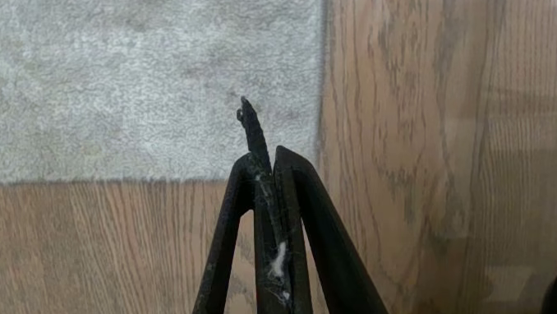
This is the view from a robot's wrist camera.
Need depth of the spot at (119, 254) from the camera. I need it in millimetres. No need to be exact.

511

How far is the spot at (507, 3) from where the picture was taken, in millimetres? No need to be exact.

459

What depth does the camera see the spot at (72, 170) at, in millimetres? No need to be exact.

465

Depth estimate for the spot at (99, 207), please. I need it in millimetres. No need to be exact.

492

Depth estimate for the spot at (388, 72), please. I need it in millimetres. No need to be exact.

471

